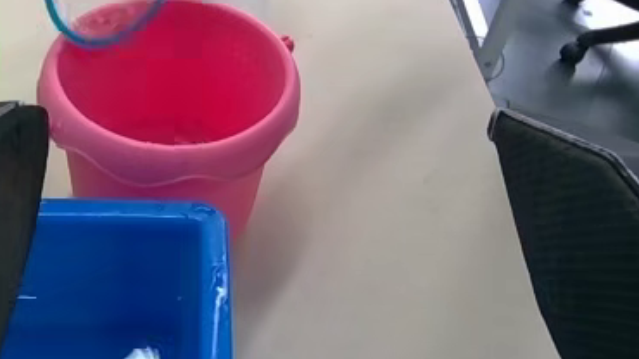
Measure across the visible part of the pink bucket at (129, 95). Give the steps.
Physical size ~ 10.5 cm
Edge pixels: (41, 73), (287, 135)
Size in pixels = sqrt((287 - 41)**2 + (135 - 73)**2) = 254 px
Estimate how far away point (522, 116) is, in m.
0.092
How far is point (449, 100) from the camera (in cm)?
45.6
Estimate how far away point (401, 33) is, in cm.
51.7
